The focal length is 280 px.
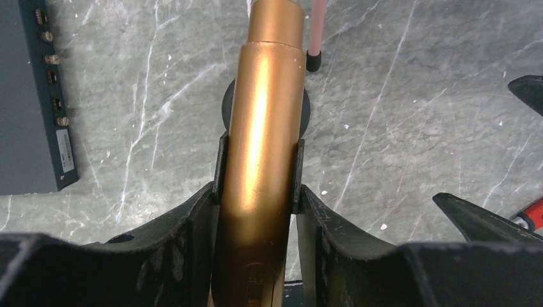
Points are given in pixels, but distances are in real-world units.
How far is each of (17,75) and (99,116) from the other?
0.08m

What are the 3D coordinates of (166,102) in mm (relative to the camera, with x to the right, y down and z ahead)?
(-130, -66, 342)

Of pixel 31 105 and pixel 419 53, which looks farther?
pixel 419 53

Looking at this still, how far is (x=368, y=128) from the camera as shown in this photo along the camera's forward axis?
0.37 meters

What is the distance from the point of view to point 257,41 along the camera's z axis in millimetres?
127

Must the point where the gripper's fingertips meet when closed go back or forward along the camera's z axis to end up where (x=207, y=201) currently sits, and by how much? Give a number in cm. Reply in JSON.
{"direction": "back", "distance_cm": 3.4}

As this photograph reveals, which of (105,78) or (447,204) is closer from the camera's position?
(447,204)

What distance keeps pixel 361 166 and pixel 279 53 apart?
29.0 cm

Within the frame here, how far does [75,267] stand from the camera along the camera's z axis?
1.68 inches

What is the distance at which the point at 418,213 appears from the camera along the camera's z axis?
402 millimetres

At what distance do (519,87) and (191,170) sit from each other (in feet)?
1.08

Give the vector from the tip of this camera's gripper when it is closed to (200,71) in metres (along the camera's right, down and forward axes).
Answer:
(-0.080, -0.119, 0.188)

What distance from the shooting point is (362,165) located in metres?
0.38

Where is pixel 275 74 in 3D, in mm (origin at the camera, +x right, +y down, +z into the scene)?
(2, -36, 124)

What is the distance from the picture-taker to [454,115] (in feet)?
1.24

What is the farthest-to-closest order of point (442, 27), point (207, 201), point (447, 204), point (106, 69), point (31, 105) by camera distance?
point (442, 27) → point (106, 69) → point (31, 105) → point (447, 204) → point (207, 201)

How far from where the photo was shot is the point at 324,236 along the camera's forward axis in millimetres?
78

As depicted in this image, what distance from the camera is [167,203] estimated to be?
1.208 feet

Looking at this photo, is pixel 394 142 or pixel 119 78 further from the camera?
pixel 394 142

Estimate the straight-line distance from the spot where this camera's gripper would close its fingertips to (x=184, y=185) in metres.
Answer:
0.24

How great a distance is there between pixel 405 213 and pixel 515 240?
0.939 feet

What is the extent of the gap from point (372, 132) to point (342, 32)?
0.13 m

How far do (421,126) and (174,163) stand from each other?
334 millimetres

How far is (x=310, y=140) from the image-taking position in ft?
1.20

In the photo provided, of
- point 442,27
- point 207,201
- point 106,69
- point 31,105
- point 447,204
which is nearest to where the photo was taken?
point 207,201

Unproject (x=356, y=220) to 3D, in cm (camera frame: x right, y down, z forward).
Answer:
(12.3, 9.5, 39.7)

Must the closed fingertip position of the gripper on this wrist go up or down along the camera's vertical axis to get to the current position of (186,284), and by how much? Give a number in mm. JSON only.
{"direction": "down", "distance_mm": 24}
